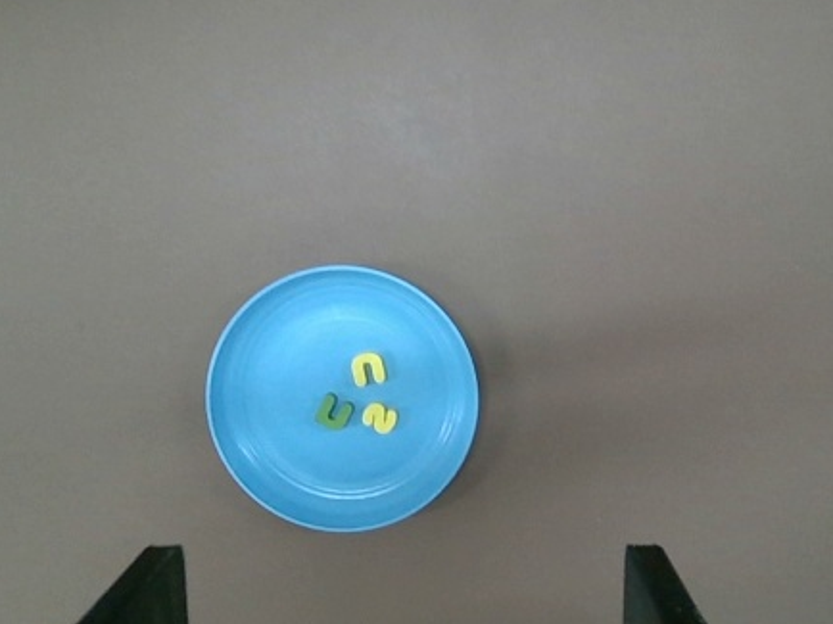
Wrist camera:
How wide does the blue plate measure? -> Roughly 19.7 cm
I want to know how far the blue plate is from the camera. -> Roughly 56.5 cm
